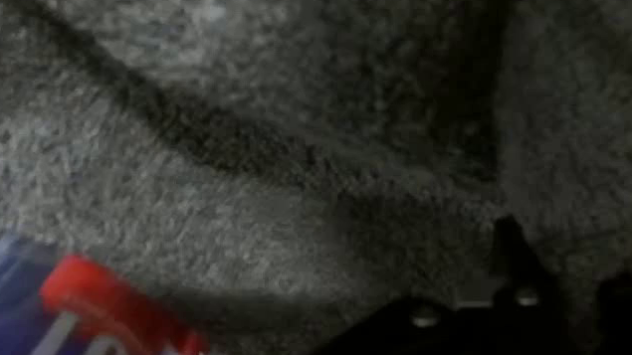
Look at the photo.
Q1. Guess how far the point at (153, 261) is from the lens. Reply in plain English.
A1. Measured from the camera, the point at (153, 261) is 176 mm away.

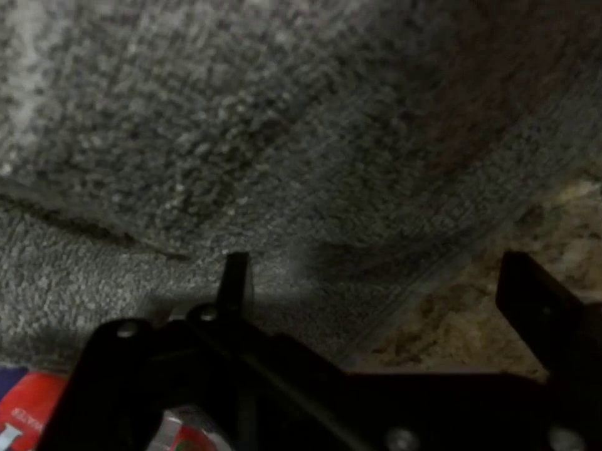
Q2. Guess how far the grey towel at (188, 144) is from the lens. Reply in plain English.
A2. Measured from the camera, the grey towel at (188, 144) is 94 mm away.

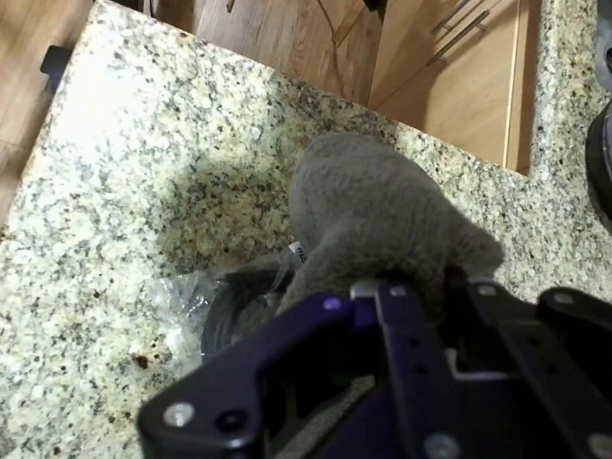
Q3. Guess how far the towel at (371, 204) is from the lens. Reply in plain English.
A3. Measured from the camera, the towel at (371, 204) is 170 mm away.

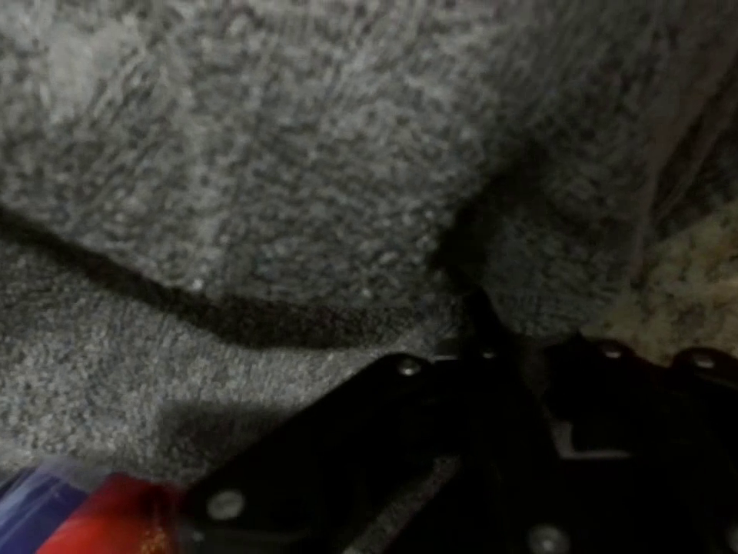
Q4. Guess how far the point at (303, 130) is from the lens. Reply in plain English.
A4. Measured from the camera, the point at (303, 130) is 82 mm away.

